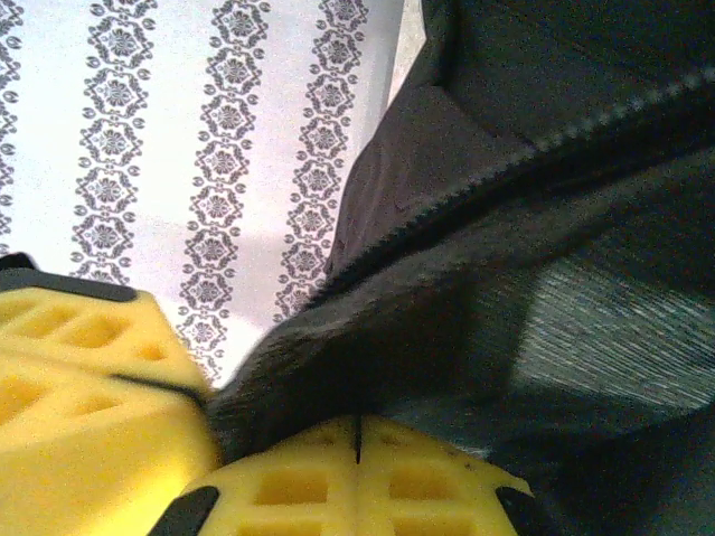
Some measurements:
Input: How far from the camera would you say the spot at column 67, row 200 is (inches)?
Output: 21.4 inches.
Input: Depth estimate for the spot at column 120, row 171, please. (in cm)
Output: 55.8 centimetres.
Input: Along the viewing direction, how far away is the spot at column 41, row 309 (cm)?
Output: 8.7 centimetres.
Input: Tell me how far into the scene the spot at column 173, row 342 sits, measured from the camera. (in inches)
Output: 3.2 inches.
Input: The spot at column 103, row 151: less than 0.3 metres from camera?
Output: No.
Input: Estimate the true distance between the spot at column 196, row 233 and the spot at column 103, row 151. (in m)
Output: 0.149 metres.
